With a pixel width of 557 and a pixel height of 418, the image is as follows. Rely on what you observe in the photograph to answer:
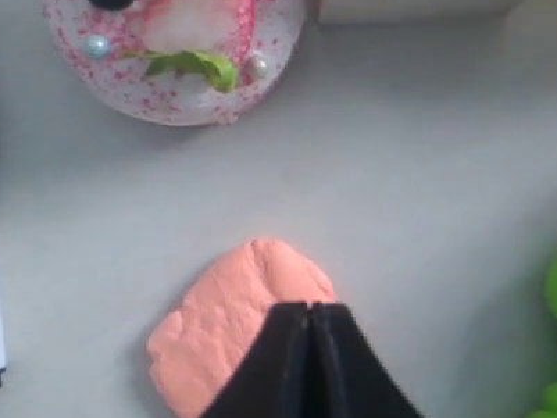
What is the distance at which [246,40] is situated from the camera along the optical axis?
0.514ft

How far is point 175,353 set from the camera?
0.654 feet

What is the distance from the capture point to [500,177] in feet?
0.68

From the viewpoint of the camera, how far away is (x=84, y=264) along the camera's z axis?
8.15 inches

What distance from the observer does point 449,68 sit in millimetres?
207

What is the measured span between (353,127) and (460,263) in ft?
0.17

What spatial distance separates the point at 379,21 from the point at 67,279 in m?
0.12

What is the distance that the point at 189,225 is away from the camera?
0.21 m

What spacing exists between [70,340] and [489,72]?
15.0 cm

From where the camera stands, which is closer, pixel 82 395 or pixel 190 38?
pixel 190 38

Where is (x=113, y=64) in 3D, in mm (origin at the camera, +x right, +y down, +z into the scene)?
(-40, -35, 167)

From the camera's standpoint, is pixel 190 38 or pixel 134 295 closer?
pixel 190 38

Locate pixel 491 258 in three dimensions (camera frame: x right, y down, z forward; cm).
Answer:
(6.5, 1.5, 20.8)

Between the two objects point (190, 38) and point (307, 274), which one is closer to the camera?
point (190, 38)

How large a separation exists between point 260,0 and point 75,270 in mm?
98

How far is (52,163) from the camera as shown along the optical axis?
20.6 cm

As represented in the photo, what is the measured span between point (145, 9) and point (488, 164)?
4.41 inches

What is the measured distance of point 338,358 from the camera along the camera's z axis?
3.75 inches

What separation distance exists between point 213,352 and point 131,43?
0.09 metres

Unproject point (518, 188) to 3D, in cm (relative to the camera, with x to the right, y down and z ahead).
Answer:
(7.4, -0.6, 20.8)

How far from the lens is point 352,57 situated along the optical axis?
0.21 metres
